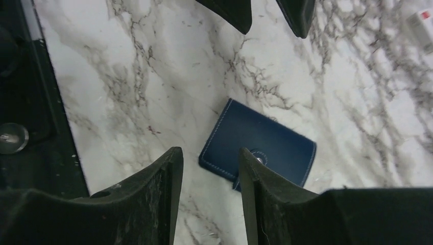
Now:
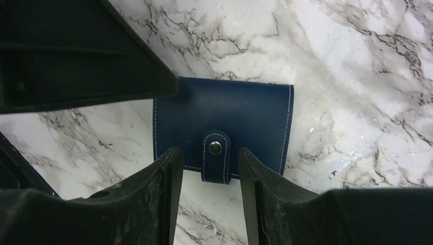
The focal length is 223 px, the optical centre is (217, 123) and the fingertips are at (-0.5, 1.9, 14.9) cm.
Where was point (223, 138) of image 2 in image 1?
[264, 158]
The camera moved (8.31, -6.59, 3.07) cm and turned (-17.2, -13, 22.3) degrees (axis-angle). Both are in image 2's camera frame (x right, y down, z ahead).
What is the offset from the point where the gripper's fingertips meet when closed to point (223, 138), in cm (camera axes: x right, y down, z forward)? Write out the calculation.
Same point in image 1: (264, 158)
Lens distortion: small
Corrected for the turn = (264, 158) rotated by (17.2, 13, -22.3) degrees = (318, 59)
Disparity in x = 318 - 223 = 95 px
Pixels from centre = 318 - 217 = 101 px
Depth = (focal length * move right - pixels from centre * move ahead) / disparity = (223 * 8.31 - 101 * 3.07) / 95 = (1853.13 - 310.07) / 95 = 1543.06 / 95 = 16.2 cm
Right of the camera = (x - centre x) * depth / focal length = (223 - 217) * 16.2 / 223 = 0.4 cm
Down from the camera = (y - centre y) * depth / focal length = (138 - 123) * 16.2 / 223 = 1.1 cm
From the fingertips = (right, down, depth) - fingertips = (0.4, 1.1, 16.2) - (-0.5, 1.9, 14.9) = (0.9, -0.8, 1.3) cm
Between the fingers? maybe
